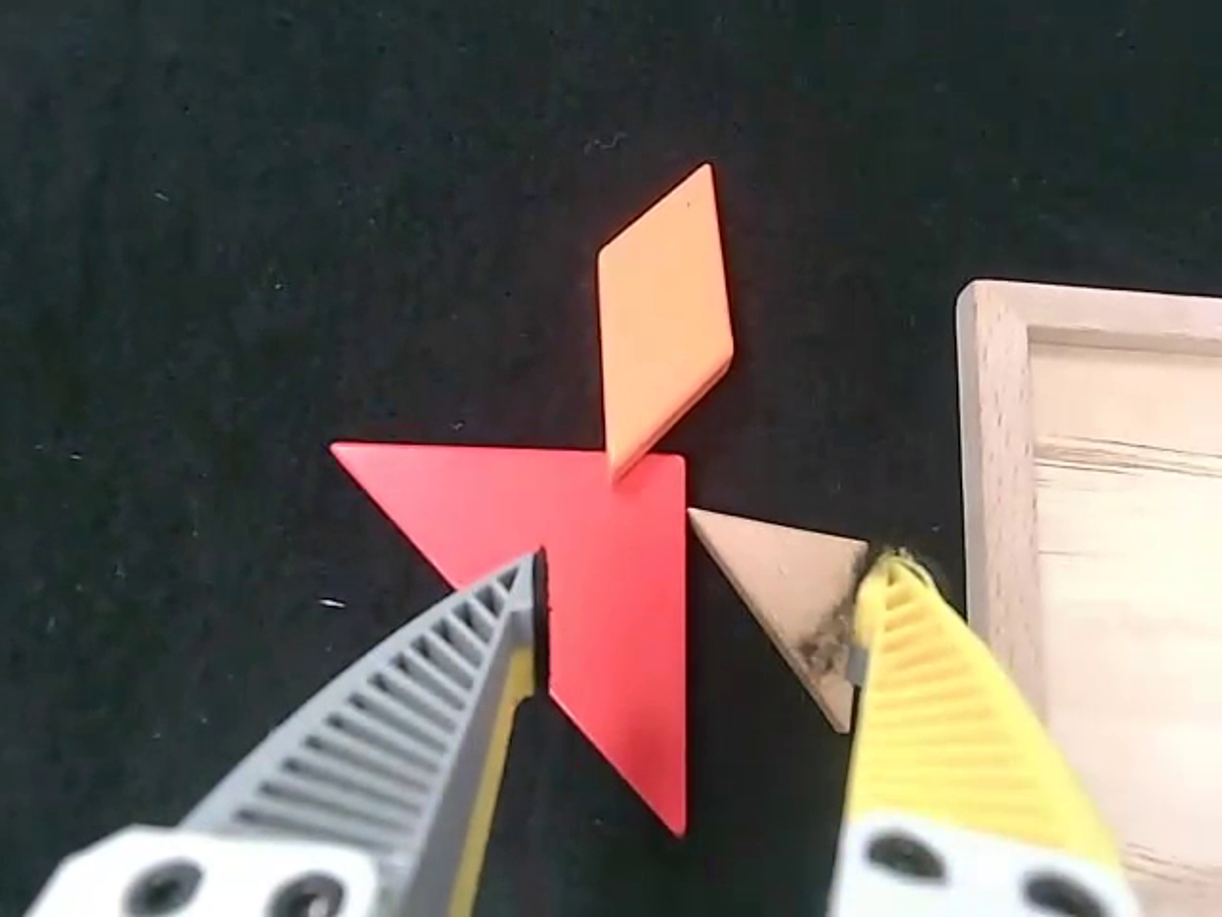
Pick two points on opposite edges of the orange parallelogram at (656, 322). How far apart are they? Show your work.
True size ≈ 2.6 cm
Endpoints: (600, 326), (730, 318)
Size in the image = √((730 − 600)² + (326 − 318)²) = 130 px
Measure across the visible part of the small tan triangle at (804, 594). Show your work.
True size ≈ 2.5 cm
Endpoints: (761, 625), (865, 551)
Size in the image = √((865 − 761)² + (625 − 551)²) = 128 px
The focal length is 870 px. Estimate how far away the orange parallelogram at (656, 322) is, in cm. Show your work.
Distance = focal length × true size / size in the image = 870 × 2.6 / 130 = 17.4 cm
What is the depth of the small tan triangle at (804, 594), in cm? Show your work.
Distance = focal length × true size / size in the image = 870 × 2.5 / 128 = 17.0 cm
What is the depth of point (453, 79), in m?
0.20
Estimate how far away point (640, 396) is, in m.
0.17
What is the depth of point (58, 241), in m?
0.19
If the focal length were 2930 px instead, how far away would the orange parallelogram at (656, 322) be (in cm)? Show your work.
Distance = focal length × true size / size in the image = 2930 × 2.6 / 130 = 58.6 cm
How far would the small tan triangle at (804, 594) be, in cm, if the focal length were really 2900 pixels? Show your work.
Distance = focal length × true size / size in the image = 2900 × 2.5 / 128 = 56.6 cm
